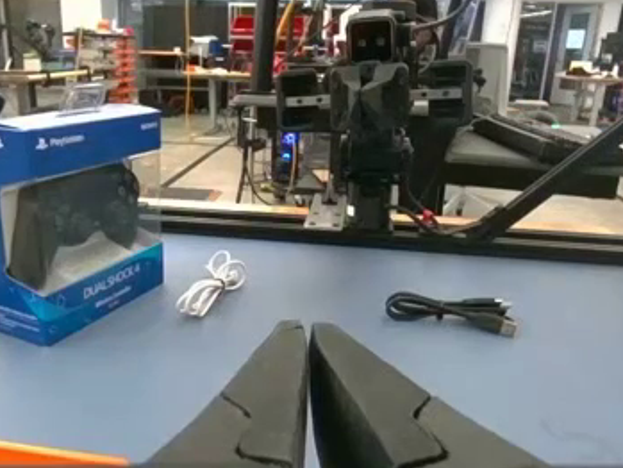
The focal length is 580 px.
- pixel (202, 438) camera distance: 6cm
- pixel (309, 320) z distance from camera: 58cm
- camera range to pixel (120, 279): 58cm
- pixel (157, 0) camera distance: 495cm
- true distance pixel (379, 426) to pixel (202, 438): 2cm
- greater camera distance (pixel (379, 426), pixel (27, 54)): pixel (27, 54)
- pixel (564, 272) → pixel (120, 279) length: 53cm
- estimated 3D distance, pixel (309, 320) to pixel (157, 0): 504cm
